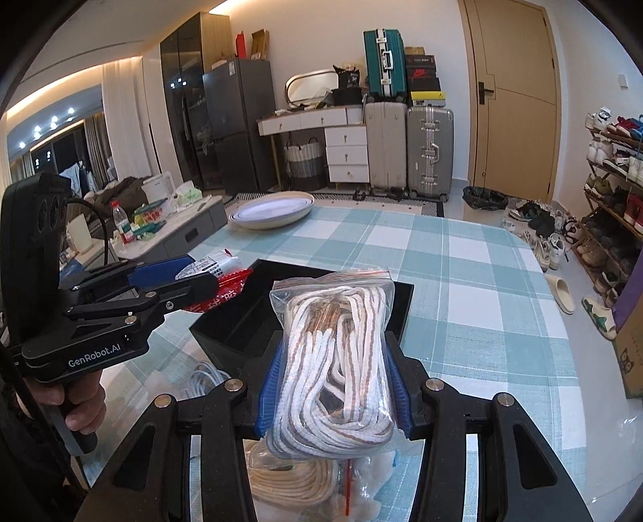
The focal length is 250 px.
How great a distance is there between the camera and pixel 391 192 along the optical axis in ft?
6.13

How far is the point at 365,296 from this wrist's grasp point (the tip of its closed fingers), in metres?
0.03

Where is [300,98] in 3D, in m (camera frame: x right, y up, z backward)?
(-0.332, 1.783, -1.948)

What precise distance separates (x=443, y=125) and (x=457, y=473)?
1.89 meters

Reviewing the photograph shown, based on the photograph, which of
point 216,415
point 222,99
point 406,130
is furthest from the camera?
point 222,99

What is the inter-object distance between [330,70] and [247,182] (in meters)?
1.40

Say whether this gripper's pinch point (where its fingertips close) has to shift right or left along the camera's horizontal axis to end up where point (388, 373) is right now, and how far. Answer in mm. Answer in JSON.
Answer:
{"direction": "right", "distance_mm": 21}

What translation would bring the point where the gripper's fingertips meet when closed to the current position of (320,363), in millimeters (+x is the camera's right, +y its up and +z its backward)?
(-7, -1, 25)

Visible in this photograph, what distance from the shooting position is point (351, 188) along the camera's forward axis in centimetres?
203.2

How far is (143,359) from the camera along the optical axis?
25.1 cm

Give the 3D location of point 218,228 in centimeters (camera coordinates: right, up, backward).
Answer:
(-58.7, 25.4, -113.5)

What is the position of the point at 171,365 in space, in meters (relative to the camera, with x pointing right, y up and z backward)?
(-0.203, -0.109, -0.246)

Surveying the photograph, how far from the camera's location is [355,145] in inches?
68.72

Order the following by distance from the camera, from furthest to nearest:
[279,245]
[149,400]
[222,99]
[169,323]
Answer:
[222,99] > [279,245] > [169,323] > [149,400]

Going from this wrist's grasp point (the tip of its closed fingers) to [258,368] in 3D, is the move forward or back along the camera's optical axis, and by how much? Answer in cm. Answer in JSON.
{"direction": "back", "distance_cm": 4.0}

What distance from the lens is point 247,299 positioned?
0.26 meters

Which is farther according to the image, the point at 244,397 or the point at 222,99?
the point at 222,99

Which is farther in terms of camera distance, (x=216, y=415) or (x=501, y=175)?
(x=501, y=175)

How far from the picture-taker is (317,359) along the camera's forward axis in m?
0.11

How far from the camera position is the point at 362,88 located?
5.030ft

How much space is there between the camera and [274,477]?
0.12 metres

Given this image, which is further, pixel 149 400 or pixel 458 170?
pixel 458 170

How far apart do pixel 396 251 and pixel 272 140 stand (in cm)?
222.1

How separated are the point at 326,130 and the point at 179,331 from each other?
193.0 cm

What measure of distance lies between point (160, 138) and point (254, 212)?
3.24 meters

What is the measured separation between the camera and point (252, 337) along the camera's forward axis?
0.861ft

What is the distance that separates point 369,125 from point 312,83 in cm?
87.8
